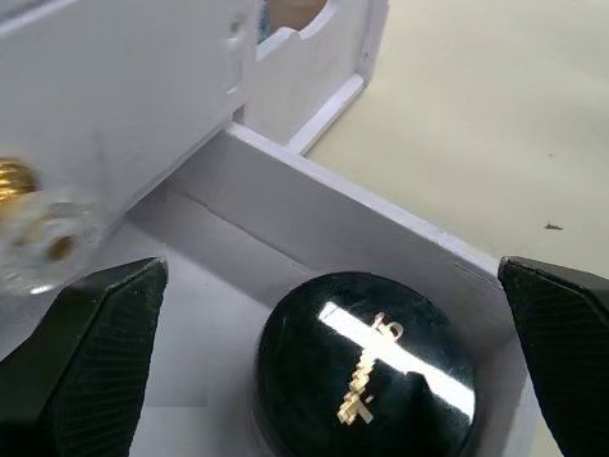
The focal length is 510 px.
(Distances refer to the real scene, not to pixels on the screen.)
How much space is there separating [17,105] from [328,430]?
0.083 meters

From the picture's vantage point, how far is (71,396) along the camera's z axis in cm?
6.0

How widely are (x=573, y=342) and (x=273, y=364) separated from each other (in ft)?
0.199

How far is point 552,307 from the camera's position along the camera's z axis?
3.31 inches

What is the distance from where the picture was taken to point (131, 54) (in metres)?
0.091

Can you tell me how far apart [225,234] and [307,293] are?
5.4cm

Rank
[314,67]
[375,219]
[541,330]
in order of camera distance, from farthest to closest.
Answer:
[314,67] → [375,219] → [541,330]

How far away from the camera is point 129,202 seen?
0.362 feet

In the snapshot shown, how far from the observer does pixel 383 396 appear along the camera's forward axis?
10.7 cm

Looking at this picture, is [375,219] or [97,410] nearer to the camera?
[97,410]

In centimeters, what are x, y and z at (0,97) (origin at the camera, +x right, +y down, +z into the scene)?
(-4.5, -1.9, 7.1)

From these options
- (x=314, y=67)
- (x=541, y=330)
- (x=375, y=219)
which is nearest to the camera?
(x=541, y=330)

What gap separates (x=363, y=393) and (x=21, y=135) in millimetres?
81

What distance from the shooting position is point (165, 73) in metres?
0.102

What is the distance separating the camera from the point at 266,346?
0.114m

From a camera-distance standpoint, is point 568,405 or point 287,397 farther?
point 287,397

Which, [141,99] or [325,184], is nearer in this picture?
[141,99]

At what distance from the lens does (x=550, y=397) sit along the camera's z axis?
8.4cm

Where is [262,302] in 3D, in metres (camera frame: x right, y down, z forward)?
(-0.013, 0.023, 0.156)

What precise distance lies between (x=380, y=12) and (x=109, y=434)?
205mm

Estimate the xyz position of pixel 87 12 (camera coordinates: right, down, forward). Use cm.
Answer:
(-3.5, -3.5, 8.0)

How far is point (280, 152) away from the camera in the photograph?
141mm

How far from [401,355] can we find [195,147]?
7.1cm
